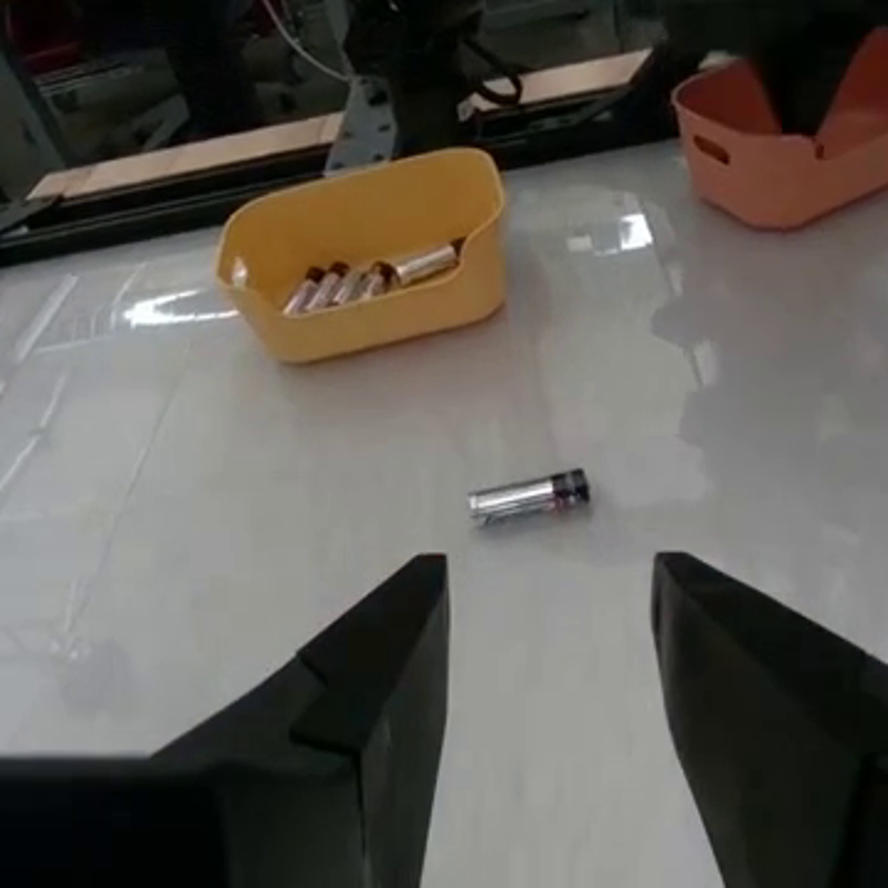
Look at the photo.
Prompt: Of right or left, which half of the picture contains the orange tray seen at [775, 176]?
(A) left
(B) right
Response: B

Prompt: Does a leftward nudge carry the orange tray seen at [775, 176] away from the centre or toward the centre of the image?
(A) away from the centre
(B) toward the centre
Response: B

